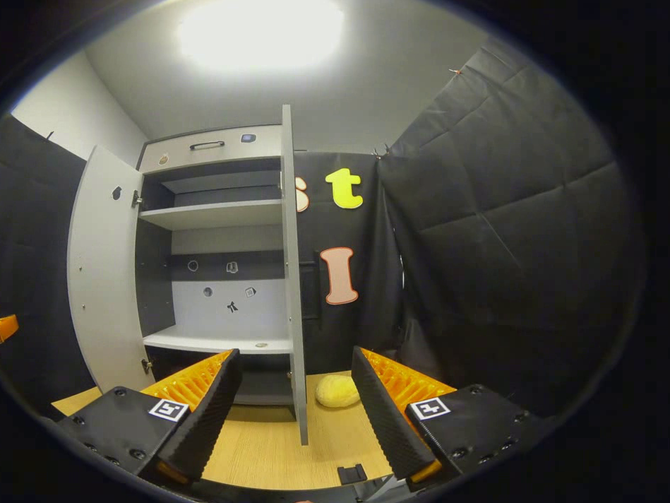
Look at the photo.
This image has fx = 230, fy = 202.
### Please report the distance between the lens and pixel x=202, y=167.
0.391 m

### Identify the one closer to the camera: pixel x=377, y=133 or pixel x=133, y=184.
Pixel x=133, y=184

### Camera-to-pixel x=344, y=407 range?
0.406 m

